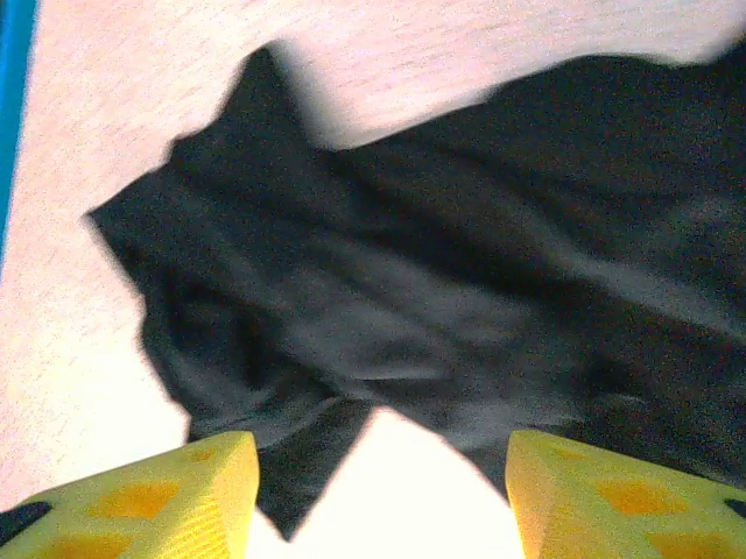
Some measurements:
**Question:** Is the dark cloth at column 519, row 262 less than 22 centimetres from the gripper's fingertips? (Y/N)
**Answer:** Y

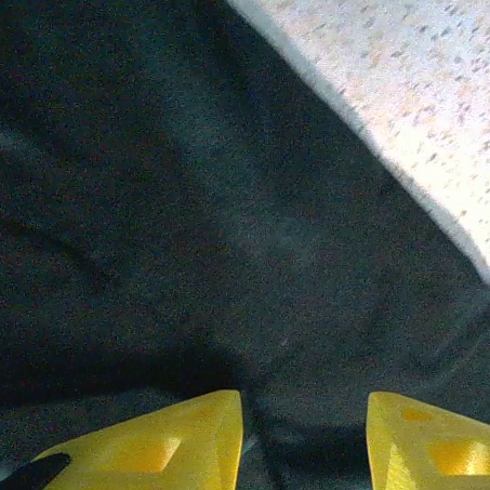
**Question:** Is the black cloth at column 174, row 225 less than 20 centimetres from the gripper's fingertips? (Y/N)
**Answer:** Y

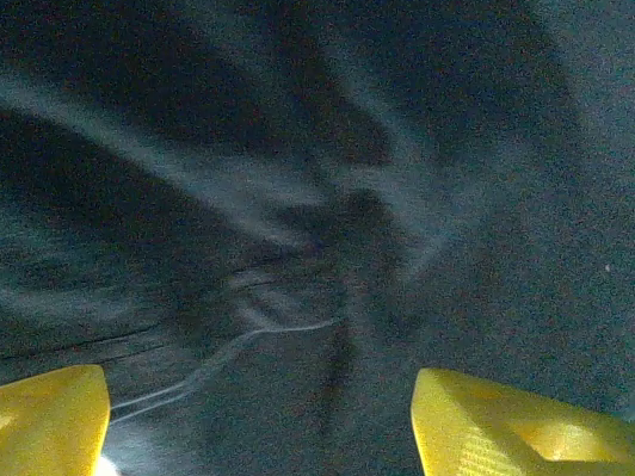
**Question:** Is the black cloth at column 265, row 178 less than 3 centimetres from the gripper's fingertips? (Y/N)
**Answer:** N

